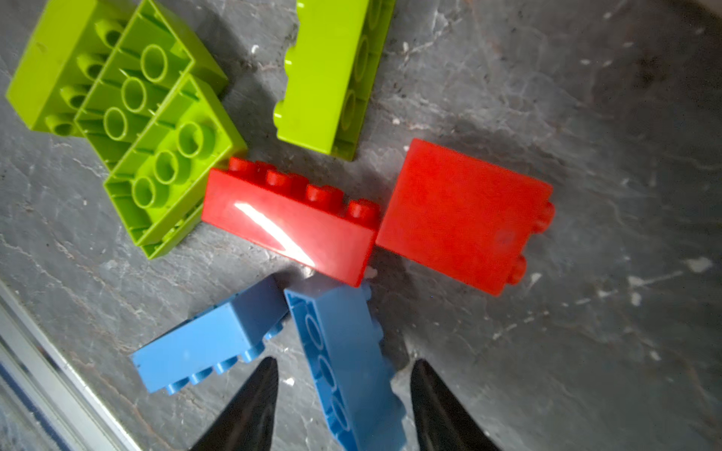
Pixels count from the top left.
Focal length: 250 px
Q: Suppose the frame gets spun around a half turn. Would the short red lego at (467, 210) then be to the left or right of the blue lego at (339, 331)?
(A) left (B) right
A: A
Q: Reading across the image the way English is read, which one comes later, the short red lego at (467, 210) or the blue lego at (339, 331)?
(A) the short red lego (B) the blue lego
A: A
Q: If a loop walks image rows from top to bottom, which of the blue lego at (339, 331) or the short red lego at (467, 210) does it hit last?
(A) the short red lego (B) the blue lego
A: B
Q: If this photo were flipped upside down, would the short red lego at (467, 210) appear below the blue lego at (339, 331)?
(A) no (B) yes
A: B
